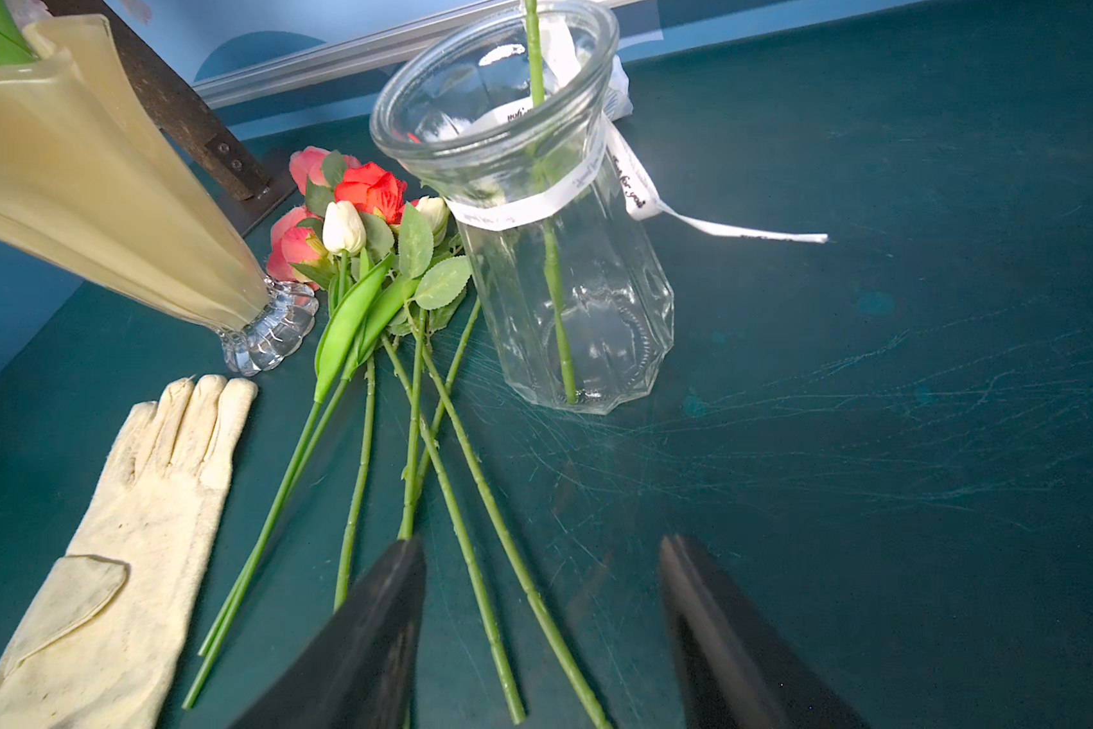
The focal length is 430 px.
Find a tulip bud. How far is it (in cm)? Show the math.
Position in the image: (341, 221)
Opposite edges: (343, 201), (343, 252)
Apparent size = 252 − 201 = 51 px
Real size ≈ 4.2 cm
Depth = focal length × real size ÷ apparent size = 430 × 4.2 ÷ 51 = 35.4 cm
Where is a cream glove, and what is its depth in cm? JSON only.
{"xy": [88, 660], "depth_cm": 27.2}
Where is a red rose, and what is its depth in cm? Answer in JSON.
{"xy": [371, 187], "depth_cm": 39.8}
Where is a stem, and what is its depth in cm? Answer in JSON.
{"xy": [551, 631], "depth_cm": 21.1}
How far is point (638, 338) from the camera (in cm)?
22.7
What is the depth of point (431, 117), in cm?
18.4
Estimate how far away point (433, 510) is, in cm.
26.6
